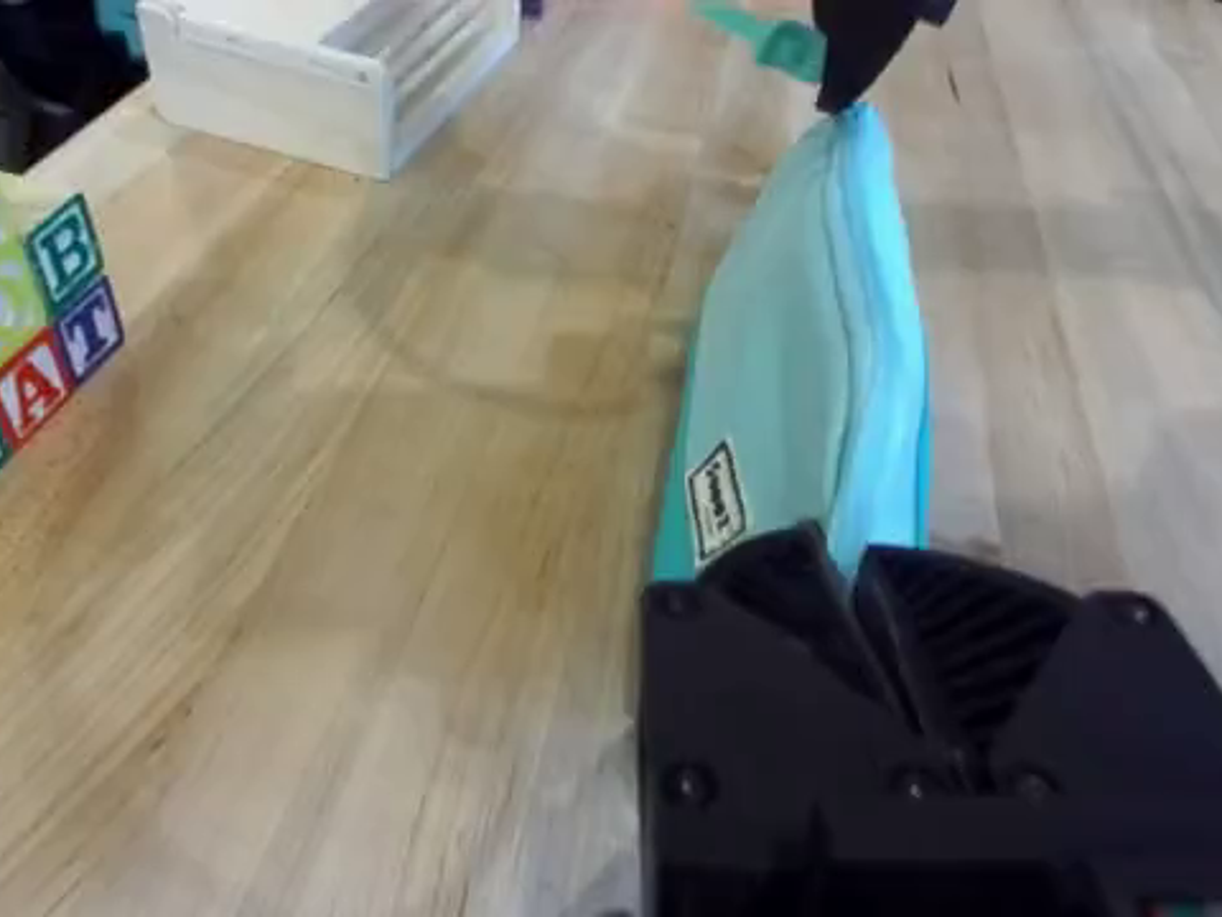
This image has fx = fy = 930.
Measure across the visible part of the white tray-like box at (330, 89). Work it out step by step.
Real size ≈ 15.1 cm
Endpoints: (154, 89), (474, 89)
Size in pixels = 474 - 154 = 320 px
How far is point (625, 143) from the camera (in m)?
0.480
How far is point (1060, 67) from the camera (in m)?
0.651
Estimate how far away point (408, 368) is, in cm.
34.0
